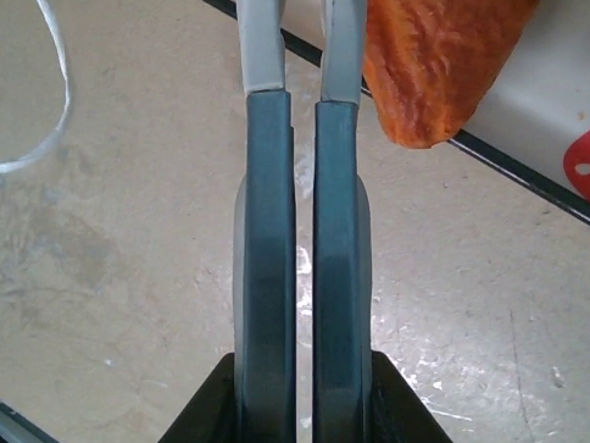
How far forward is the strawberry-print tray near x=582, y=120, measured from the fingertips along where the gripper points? Approx. 10 centimeters.
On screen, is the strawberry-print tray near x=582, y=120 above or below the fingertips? Above.
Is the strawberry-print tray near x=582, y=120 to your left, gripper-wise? No.
